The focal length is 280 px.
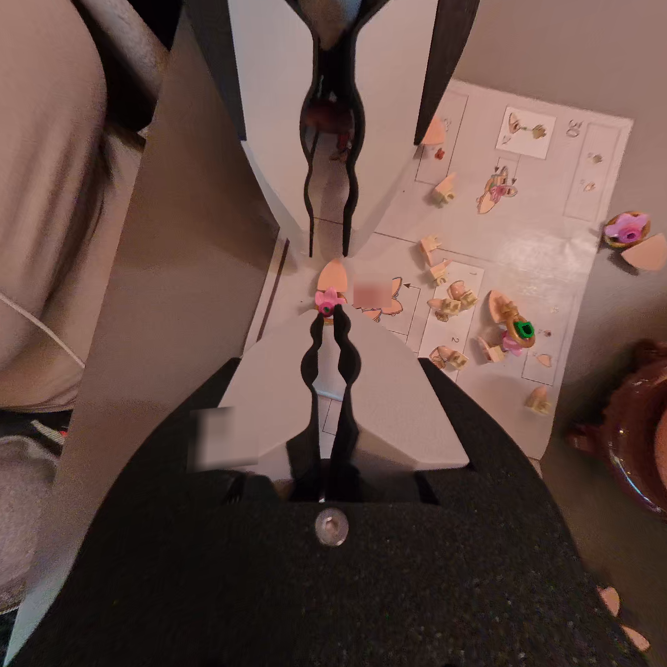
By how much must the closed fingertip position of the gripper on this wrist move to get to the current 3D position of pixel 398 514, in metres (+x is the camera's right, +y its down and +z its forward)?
(0.013, 0.043, -0.092)

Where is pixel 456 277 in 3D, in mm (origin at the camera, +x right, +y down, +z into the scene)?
(71, -32, 161)

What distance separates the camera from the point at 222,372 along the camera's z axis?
88mm

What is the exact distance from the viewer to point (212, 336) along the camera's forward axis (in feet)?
0.546

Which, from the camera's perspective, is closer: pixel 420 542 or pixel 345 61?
pixel 420 542

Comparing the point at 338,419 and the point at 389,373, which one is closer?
the point at 389,373

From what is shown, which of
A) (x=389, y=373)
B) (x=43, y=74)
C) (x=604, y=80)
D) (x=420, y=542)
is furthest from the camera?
(x=604, y=80)

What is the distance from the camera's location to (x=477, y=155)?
6.37 inches

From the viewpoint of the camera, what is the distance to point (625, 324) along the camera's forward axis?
6.13 inches

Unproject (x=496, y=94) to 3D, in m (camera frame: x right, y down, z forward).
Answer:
(0.094, -0.139, 0.162)

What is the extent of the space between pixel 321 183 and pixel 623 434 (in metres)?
0.201

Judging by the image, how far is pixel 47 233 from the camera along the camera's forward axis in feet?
0.511

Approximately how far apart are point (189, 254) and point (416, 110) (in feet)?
0.454

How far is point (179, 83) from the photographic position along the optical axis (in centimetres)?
17.1

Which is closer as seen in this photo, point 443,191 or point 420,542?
point 420,542

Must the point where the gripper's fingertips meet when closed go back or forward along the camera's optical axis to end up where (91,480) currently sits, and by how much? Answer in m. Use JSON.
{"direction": "forward", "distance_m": 0.024}

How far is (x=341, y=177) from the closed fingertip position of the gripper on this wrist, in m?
0.085

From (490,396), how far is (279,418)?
13.4 centimetres

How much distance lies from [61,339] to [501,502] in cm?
26.3

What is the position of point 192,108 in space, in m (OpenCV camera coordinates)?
(-0.086, -0.137, 0.171)

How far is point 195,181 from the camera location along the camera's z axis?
169mm

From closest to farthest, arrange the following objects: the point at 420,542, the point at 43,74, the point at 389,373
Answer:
1. the point at 420,542
2. the point at 389,373
3. the point at 43,74

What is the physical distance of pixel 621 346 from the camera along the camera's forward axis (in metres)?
0.155

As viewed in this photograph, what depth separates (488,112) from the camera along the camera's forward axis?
0.532ft

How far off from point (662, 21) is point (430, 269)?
0.191 metres

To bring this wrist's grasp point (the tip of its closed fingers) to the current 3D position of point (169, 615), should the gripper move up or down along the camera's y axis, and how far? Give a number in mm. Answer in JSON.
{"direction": "down", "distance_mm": 50}

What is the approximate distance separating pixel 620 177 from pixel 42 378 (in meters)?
0.398
